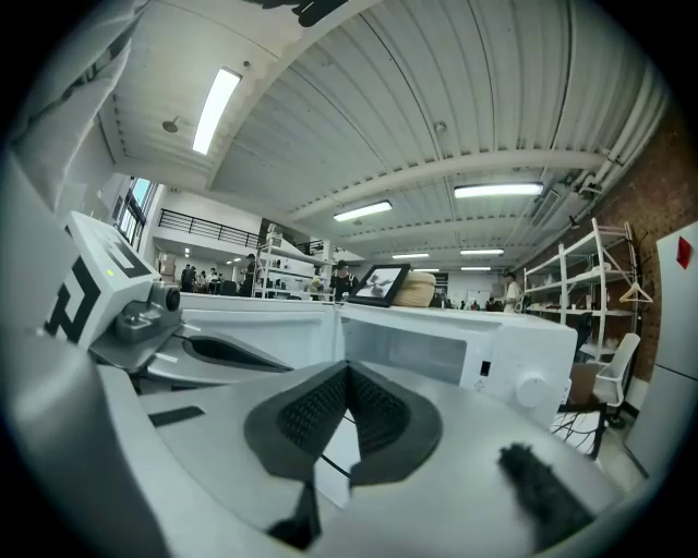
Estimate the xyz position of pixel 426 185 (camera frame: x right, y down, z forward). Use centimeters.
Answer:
(116.2, -141.2, 222.3)

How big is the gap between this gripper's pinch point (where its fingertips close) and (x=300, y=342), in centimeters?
26.7

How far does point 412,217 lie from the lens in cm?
330.0

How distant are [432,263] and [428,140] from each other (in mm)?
3443

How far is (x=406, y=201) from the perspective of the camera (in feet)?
9.003

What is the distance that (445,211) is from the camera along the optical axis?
287.4 cm

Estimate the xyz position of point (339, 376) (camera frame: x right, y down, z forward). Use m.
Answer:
(-0.008, 0.063, 0.095)

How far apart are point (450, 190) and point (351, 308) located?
282.8cm

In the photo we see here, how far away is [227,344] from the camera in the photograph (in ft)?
0.383

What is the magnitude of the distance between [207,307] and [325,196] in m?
3.144

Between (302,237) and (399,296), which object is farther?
(302,237)

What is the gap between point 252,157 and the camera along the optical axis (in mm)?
1828

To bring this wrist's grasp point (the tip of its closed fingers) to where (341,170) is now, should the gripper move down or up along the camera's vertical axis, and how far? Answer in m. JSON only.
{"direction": "up", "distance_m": 1.639}

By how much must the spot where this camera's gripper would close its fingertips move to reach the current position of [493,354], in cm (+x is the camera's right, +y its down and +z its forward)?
(19.6, 5.0, 6.0)

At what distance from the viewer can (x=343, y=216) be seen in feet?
9.511

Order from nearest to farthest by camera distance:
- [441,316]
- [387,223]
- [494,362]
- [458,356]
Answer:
[494,362] < [441,316] < [458,356] < [387,223]

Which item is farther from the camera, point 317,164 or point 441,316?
point 317,164

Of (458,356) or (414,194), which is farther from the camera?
(414,194)

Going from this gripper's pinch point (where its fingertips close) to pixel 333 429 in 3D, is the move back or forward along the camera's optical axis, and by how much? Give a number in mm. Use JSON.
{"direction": "back", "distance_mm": 26}

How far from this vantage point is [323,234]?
423.2 centimetres

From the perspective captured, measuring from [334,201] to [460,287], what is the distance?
3.988 m

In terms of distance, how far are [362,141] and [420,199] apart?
1.509 metres

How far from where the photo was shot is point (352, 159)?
1.956 meters

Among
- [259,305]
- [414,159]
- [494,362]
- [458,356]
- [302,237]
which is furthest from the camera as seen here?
[302,237]

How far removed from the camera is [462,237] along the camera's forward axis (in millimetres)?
3541

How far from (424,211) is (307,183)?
229.7 centimetres

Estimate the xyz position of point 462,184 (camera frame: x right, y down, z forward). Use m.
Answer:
(1.673, -1.393, 2.007)
